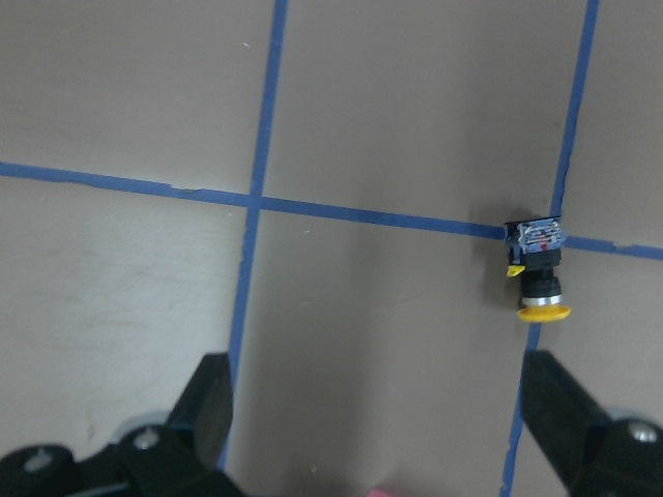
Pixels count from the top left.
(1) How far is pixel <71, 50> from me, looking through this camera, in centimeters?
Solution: It's about 35.2 centimeters away.
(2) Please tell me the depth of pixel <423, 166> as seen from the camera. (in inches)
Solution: It's roughly 14.9 inches from the lens.
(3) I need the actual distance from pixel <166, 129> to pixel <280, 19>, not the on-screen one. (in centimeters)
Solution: Close to 11.9 centimeters.
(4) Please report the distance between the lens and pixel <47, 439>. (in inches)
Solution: 14.7 inches, roughly.
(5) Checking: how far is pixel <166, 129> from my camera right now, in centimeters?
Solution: Roughly 36.2 centimeters from the viewpoint.
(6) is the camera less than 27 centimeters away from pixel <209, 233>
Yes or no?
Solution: No.
